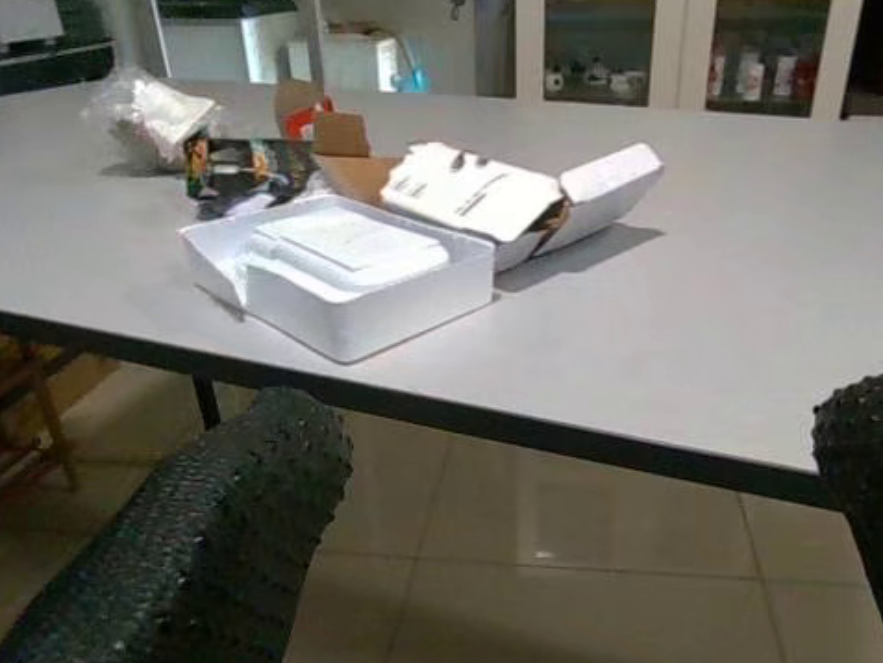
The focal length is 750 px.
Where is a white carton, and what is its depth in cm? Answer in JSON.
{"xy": [348, 330], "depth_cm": 33.8}
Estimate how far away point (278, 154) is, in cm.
52.3
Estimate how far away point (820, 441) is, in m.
0.103
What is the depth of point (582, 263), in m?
0.456
